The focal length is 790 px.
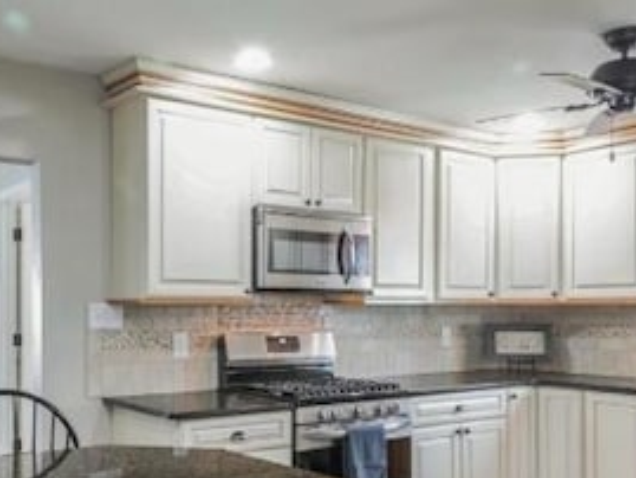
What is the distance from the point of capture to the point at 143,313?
147 inches

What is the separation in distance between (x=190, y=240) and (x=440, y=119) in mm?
1857

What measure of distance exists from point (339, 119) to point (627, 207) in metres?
1.74

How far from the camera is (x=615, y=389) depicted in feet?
14.4

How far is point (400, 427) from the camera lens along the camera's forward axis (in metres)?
3.92

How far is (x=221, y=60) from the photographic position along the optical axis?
11.3 ft

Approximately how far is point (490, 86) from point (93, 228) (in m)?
2.04

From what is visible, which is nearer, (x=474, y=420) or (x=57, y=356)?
(x=57, y=356)

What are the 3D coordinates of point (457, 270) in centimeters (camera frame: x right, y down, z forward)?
(80, 20, 479)

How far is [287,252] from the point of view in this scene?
3.86 metres

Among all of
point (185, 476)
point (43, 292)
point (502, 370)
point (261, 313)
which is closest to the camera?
point (185, 476)

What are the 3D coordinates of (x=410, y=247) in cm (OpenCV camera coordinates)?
(50, 5, 455)

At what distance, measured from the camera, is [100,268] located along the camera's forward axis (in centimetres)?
357

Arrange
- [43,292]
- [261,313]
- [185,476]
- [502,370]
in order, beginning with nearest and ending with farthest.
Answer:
[185,476] → [43,292] → [261,313] → [502,370]

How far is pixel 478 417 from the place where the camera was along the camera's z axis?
4406mm

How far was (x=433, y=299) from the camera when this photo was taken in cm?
469

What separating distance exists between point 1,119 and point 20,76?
0.72 feet

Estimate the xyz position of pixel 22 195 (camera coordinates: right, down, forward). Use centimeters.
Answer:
(-182, -27, 466)

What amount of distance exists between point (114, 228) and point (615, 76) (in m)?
2.17

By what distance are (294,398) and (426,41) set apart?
5.38 feet

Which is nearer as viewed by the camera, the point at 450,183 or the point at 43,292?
the point at 43,292

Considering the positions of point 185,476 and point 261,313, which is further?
point 261,313

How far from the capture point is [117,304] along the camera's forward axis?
11.9ft
